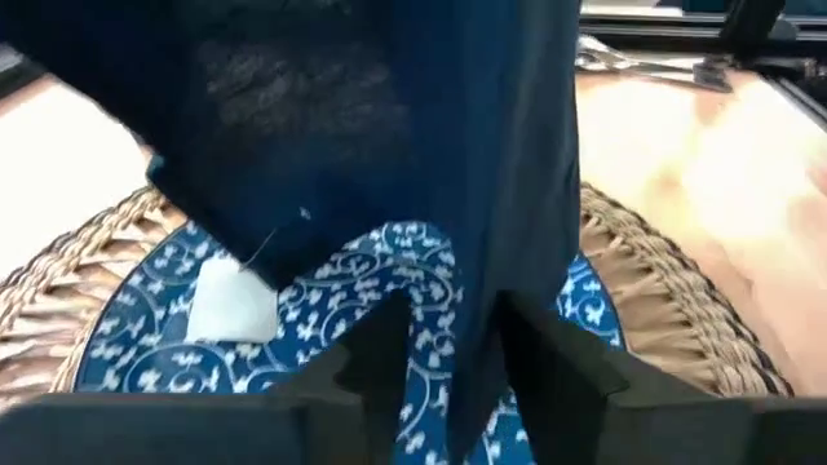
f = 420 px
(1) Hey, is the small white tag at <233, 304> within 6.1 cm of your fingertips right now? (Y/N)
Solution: N.
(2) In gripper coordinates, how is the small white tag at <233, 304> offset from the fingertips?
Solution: Left: 9.4 cm, down: 3.9 cm, forward: 7.2 cm.
